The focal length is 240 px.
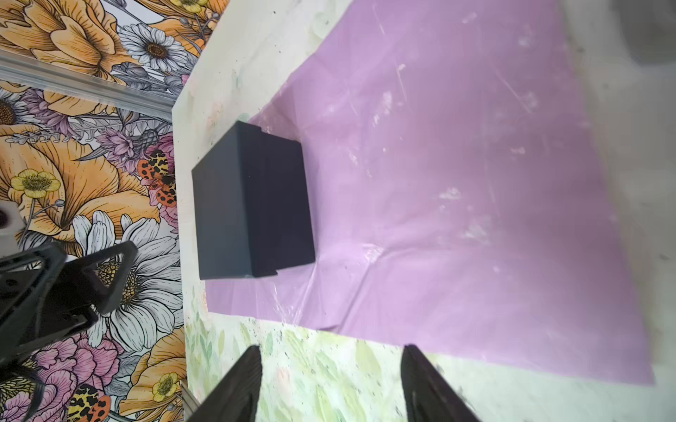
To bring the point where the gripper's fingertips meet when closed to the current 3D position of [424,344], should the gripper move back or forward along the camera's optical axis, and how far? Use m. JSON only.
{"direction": "forward", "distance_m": 0.078}

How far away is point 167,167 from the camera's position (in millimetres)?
692

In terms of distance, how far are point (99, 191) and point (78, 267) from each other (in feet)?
1.520

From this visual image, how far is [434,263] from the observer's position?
16.6cm

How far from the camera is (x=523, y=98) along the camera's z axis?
0.130 m

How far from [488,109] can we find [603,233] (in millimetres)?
82

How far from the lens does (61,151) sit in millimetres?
548

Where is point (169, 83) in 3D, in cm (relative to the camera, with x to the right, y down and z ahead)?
(-42.9, -34.8, 62.5)

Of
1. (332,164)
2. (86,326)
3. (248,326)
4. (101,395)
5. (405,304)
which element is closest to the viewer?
(405,304)

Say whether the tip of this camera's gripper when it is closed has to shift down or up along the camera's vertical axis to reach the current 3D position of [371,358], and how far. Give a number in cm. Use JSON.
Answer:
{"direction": "down", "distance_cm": 6.0}

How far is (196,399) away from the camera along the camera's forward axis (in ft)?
1.874

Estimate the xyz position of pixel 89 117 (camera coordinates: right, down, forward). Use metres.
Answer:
(-0.602, -0.249, 0.588)

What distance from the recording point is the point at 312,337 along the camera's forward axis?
26.2cm

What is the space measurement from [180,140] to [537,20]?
2.307 ft

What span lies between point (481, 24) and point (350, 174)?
0.414 feet

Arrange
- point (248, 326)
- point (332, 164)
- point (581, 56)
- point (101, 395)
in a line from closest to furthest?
point (581, 56), point (332, 164), point (248, 326), point (101, 395)

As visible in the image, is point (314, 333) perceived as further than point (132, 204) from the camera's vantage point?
No

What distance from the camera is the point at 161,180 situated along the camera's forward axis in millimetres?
678

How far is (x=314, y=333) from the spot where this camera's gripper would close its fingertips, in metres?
0.178

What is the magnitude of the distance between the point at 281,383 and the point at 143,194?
62.4 centimetres

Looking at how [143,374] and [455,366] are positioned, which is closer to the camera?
[455,366]

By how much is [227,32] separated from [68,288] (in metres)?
0.403

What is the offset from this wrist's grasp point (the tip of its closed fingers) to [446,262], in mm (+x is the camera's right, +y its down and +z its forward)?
(79, -25, 66)

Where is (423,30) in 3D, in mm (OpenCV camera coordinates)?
(65, -128, 167)

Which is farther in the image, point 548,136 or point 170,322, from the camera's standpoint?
point 170,322

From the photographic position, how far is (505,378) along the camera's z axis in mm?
140

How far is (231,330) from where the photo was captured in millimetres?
415
